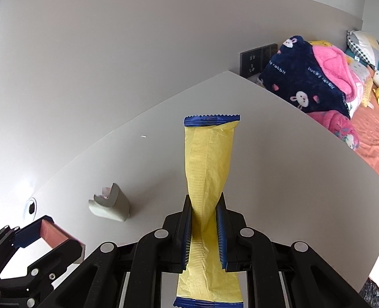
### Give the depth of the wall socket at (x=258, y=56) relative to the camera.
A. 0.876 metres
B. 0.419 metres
B.

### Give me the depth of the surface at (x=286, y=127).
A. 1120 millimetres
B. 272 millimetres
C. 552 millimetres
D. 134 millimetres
B.

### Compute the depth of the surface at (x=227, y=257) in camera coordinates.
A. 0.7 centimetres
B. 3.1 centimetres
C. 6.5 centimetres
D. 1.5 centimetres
C.

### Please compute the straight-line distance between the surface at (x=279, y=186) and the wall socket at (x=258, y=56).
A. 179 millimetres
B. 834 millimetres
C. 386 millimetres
C.

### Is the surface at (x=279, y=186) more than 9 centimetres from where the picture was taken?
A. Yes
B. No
A.

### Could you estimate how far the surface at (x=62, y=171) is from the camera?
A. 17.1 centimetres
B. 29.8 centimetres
B.

